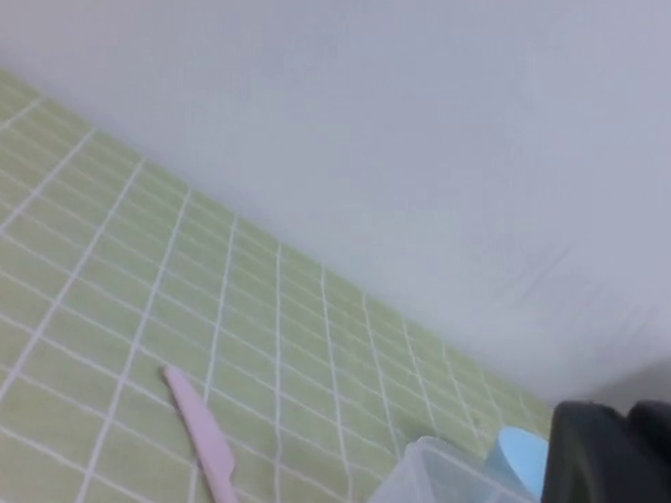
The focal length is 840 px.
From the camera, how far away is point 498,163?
76.6cm

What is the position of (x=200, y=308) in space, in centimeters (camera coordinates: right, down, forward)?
(-9.0, 3.8, 55.7)

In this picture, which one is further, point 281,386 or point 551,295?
point 551,295

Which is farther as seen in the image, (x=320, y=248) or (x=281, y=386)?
(x=320, y=248)

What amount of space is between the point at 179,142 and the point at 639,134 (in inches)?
16.05

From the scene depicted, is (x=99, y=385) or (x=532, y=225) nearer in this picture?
(x=99, y=385)

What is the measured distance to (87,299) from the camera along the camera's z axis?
18.71 inches

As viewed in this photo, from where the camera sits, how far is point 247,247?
2.342ft

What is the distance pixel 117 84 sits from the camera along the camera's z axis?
0.723 metres

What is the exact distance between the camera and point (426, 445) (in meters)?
0.419

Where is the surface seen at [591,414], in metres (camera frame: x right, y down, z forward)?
(0.033, 0.021, 0.111)

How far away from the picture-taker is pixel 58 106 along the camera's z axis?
73.0 centimetres

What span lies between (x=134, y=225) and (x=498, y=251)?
35.7 cm

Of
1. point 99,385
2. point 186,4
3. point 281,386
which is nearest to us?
point 99,385

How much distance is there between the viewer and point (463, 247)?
0.797m

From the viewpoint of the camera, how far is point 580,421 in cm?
10.8

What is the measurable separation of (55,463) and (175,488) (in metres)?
0.059

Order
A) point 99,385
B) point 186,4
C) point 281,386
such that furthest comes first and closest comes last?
point 186,4 → point 281,386 → point 99,385

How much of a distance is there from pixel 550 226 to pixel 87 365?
19.74 inches

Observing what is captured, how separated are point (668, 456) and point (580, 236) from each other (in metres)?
0.727

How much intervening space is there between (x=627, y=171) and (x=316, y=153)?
28.2 centimetres

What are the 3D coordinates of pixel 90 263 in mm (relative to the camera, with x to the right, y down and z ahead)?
(-152, 8, 515)

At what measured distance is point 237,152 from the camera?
0.751 m
